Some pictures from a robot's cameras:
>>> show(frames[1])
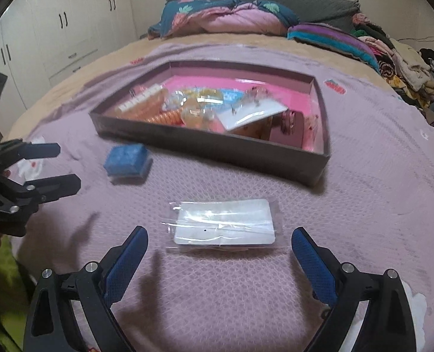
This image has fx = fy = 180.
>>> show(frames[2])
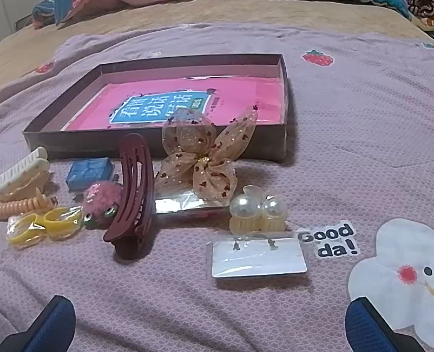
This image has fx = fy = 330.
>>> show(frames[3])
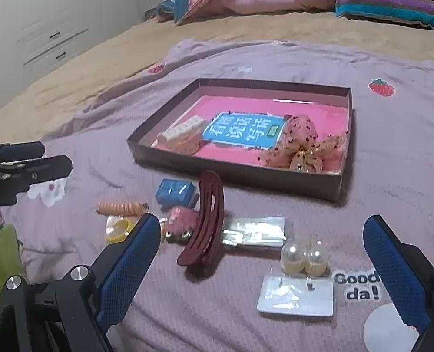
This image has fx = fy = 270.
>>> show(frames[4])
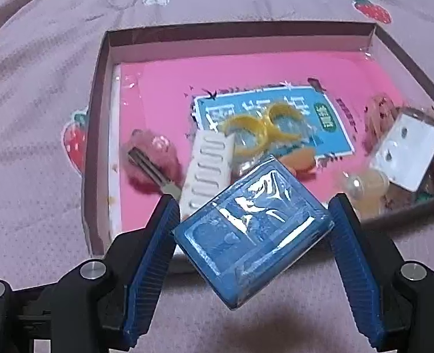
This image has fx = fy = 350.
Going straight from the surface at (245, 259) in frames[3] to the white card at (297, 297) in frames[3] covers 6.6 cm.
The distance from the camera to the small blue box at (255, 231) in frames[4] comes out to 10.3 cm.
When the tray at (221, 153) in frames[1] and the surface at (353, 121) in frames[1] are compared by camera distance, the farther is the surface at (353, 121) in frames[1].
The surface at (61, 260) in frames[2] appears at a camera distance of 23.9 cm.
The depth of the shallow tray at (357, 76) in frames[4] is 34.1 cm.
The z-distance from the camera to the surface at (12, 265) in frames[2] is 23.6 cm.
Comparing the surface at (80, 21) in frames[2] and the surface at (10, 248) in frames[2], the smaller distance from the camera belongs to the surface at (10, 248) in frames[2].
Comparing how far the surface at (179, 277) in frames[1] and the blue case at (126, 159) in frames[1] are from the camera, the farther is the blue case at (126, 159) in frames[1].
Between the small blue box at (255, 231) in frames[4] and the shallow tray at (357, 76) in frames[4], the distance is 29.9 cm.
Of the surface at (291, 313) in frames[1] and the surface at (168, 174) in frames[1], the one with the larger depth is the surface at (168, 174) in frames[1].
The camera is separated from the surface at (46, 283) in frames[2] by 22.3 cm.
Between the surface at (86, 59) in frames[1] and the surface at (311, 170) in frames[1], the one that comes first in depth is the surface at (311, 170) in frames[1].
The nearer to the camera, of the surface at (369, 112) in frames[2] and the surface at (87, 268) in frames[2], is the surface at (87, 268) in frames[2].
